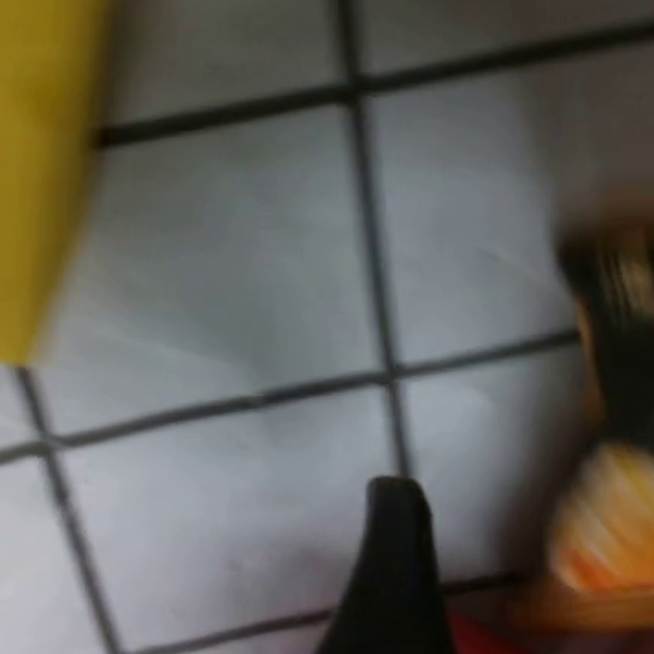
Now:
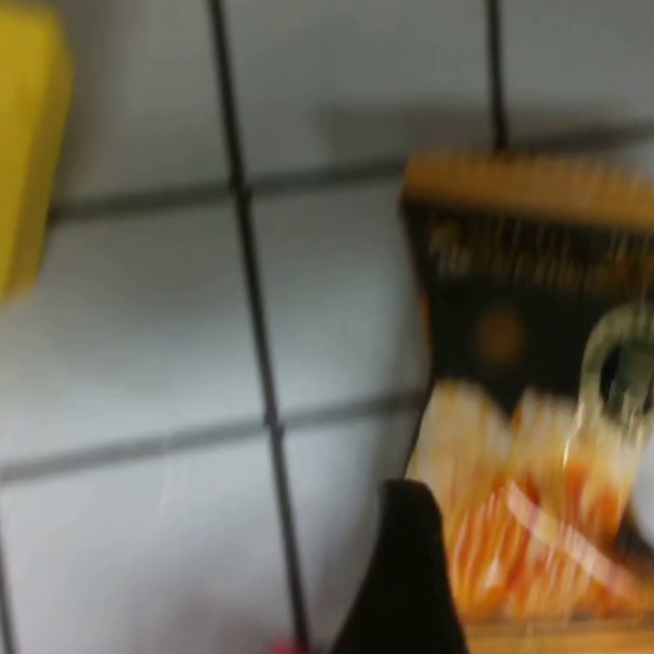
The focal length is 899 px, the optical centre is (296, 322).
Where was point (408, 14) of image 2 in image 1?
out of view
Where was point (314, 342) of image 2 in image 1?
[441, 265]
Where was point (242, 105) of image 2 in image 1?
out of view
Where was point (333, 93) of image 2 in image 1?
out of view
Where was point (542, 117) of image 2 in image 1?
out of view
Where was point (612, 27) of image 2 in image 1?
out of view
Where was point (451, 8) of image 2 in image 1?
out of view
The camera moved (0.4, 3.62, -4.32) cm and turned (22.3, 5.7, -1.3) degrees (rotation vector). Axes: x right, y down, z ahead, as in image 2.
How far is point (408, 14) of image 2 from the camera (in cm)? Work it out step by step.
In image 1: out of view, so can't triangulate
Depth ≈ 16.4 cm
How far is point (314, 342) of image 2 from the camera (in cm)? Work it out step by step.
In image 1: (441, 265)
Lens distortion: small
Without the rotation = (441, 265) rotated by (-22.3, -5.7, 1.3) degrees = (352, 627)
Shift in y = 627 − 342 = 285 px
Pixels from centre = 627 − 322 = 305 px
Depth = (focal length × move down − pixels from centre × move ahead) ÷ shift = (899 × 3.62 − 305 × (-4.32)) ÷ 285 = (3254.38 − (-1317.6)) ÷ 285 = 4571.98 ÷ 285 = 16.0 cm
